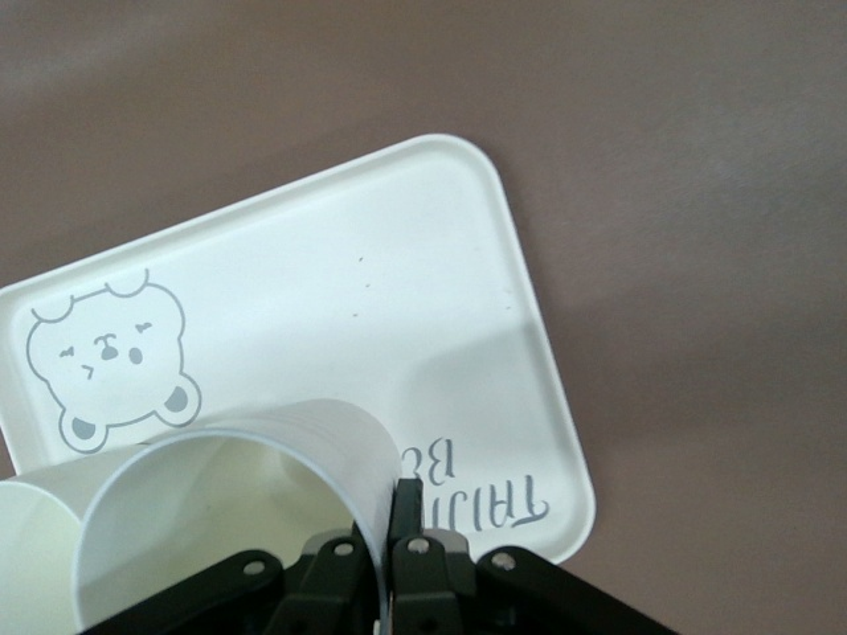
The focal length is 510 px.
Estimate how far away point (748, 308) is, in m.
0.24
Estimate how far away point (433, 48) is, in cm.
25.6
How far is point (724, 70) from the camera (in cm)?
23.8
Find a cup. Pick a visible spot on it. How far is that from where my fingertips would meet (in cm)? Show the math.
Where the fingertips would meet: at (392, 505), depth ≈ 16.4 cm
Cup: at (266, 482), depth ≈ 19.2 cm
Ahead = object depth - fingertip depth = 19.2 - 16.4 = 2.8 cm
Right of the fingertips ≈ -4.9 cm
Down from the fingertips ≈ 0.2 cm
Total distance = √(ahead² + right² + down²) = √(2.8² + (-4.9)² + 0.2²) = 5.6 cm
